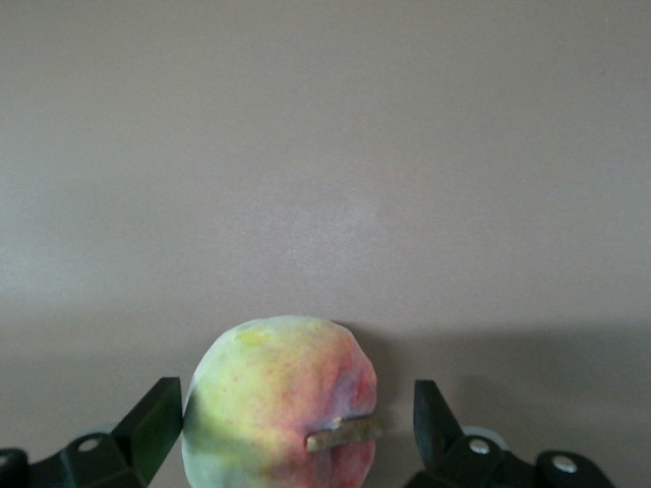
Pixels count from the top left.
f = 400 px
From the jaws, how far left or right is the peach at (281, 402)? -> Left 5 mm.
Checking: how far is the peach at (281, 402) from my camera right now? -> 131 mm.
